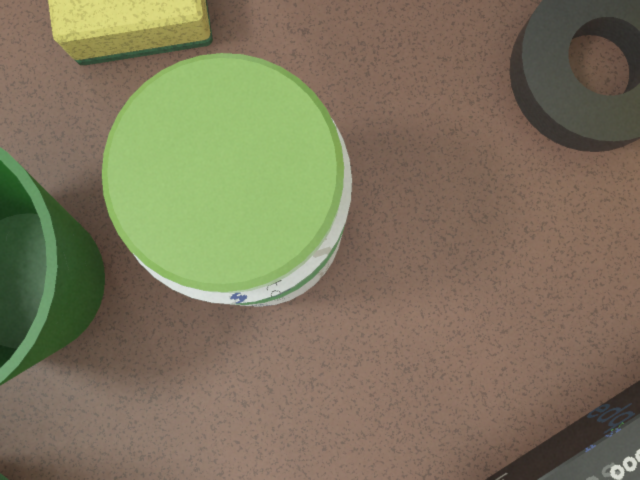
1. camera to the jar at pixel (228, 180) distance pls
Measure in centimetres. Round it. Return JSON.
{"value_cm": 18}
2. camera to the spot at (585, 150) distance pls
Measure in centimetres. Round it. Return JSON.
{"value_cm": 30}
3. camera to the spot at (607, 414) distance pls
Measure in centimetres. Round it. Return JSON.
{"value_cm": 27}
